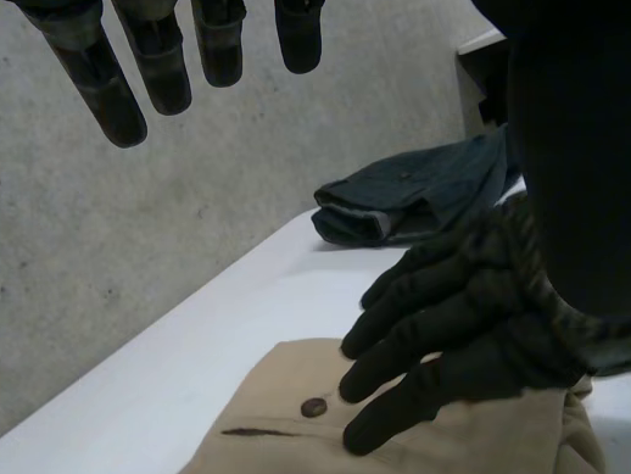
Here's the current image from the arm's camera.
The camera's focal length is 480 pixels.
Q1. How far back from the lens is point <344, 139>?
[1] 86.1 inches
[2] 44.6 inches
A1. [2] 44.6 inches

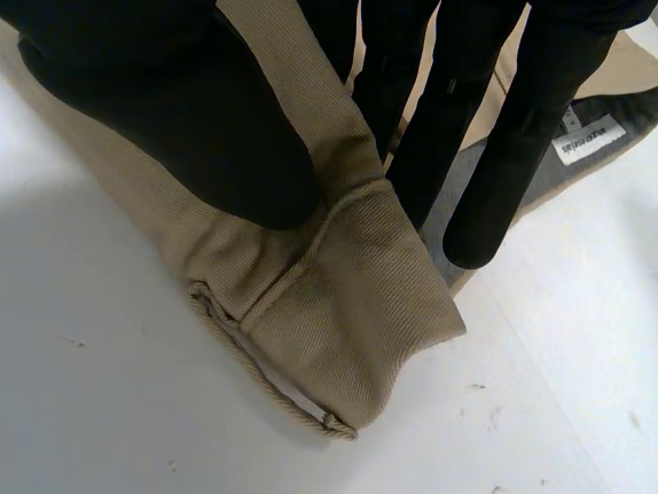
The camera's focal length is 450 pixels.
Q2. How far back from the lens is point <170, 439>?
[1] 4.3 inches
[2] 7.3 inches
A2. [1] 4.3 inches

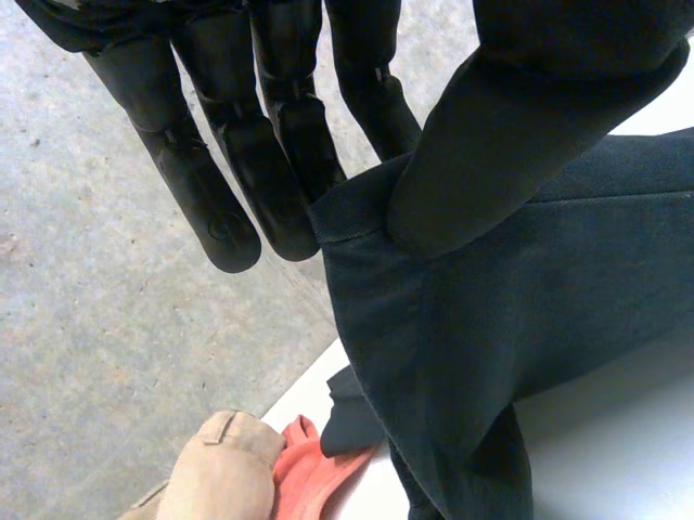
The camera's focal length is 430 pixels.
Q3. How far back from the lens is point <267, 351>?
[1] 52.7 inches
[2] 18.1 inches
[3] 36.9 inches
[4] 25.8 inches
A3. [4] 25.8 inches

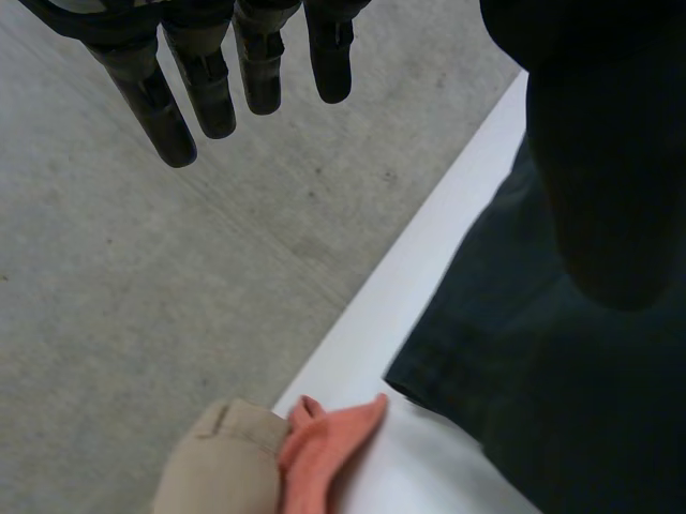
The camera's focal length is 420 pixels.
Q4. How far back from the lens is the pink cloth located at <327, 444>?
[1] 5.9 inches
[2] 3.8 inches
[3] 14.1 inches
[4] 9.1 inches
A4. [3] 14.1 inches

